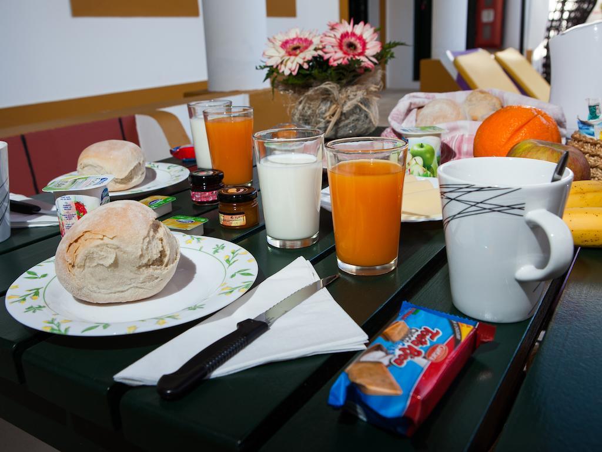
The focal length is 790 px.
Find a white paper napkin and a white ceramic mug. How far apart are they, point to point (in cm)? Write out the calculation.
White paper napkin: pixel (270, 346), depth ≈ 52.5 cm
White ceramic mug: pixel (503, 233), depth ≈ 52.5 cm
Gap across the image ≈ 17.1 cm
Depth gap = 52.5 - 52.5 = 0.0 cm
Total distance = √(gap across the image² + depth gap²) = √(17.1² + 0.0²) = 17.1 cm
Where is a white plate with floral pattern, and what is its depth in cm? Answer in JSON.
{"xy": [160, 310], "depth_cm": 58.0}
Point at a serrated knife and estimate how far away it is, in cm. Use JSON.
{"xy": [232, 345], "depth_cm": 51.6}
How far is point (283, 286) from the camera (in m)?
0.61
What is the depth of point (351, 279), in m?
0.63
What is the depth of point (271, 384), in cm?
49.6
